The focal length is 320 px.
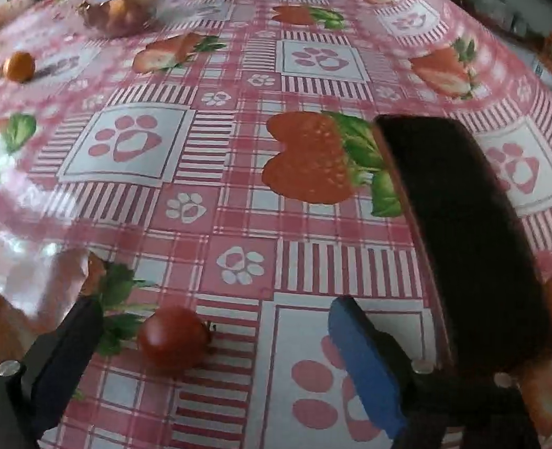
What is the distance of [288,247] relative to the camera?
0.460 ft

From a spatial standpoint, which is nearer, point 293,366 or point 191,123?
point 293,366

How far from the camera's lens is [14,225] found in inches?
5.25

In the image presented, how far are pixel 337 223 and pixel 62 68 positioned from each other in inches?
11.47

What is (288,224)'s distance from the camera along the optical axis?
0.484 feet

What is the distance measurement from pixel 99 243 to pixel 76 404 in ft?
0.243

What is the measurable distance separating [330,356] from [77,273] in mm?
113

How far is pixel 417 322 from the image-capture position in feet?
0.408

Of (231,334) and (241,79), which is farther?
(241,79)

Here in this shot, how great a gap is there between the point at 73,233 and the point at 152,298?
0.056 m

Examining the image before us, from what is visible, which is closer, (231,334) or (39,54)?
(231,334)

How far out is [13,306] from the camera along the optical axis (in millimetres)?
108

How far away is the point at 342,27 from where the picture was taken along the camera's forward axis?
298 millimetres

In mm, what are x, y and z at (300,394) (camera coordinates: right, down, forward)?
(11, 61, 106)

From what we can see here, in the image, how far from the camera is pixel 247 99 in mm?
203

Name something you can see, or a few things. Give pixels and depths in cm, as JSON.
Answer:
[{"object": "red cherry tomato", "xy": [173, 344], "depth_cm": 9.7}, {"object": "flat black tray", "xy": [469, 234], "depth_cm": 14.0}]

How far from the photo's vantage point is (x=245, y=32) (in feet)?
0.894

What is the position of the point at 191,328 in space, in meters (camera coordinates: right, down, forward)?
(-0.027, 0.035, 0.100)
